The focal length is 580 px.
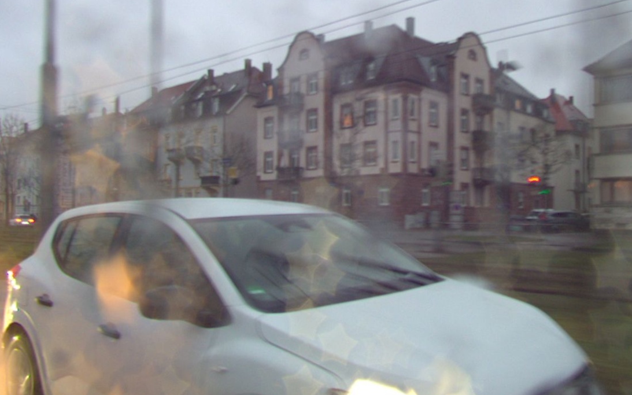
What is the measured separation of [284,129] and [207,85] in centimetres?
2335

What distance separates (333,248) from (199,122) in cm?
6556

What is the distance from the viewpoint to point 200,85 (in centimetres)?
7833

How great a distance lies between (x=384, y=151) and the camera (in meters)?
47.5

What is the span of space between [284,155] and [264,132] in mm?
4445

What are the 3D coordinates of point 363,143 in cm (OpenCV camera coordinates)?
(417, -454, 4927)

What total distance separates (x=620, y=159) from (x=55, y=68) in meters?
32.1

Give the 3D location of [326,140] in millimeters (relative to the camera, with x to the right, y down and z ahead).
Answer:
(1039, -5066, 52145)

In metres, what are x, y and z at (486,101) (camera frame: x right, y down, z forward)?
(16.08, -8.78, 53.01)

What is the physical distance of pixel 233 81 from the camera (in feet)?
237

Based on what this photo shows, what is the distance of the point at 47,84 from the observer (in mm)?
13131

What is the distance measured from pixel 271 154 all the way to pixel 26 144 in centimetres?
2116

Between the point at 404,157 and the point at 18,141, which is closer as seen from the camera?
the point at 404,157

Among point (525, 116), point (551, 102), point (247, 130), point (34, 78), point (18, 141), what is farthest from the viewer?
point (551, 102)

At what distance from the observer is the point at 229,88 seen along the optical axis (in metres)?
70.7

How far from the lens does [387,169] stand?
47.3 metres

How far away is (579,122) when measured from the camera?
71567 mm

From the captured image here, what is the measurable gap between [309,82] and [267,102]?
650cm

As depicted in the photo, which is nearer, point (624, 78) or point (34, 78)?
point (34, 78)

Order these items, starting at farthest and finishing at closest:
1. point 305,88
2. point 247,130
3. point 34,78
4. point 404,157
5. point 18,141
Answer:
point 247,130 → point 305,88 → point 18,141 → point 404,157 → point 34,78

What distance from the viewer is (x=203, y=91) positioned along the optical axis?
73608mm

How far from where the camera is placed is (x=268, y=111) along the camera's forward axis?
58748mm

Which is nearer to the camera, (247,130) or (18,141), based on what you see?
(18,141)
